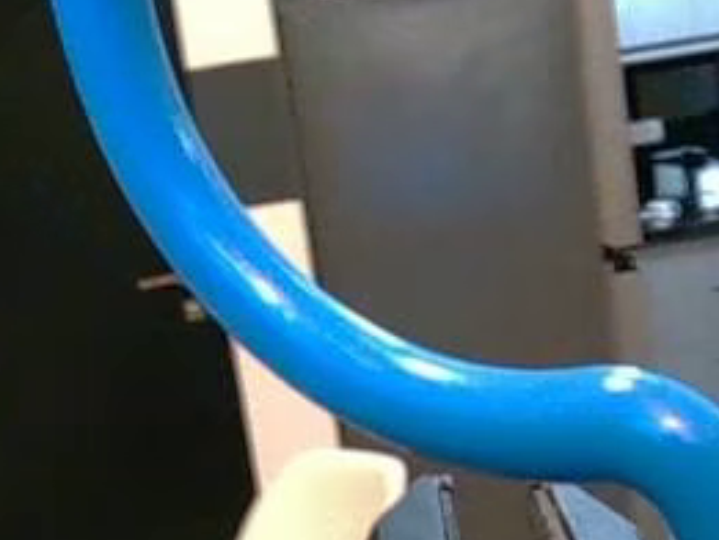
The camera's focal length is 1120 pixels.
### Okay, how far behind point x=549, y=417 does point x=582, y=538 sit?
~2.3cm.

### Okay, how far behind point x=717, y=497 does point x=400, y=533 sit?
~2.8cm.

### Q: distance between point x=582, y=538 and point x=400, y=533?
~1.4cm.

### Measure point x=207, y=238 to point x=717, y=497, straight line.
~3.3cm.

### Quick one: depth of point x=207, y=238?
~6.8cm.

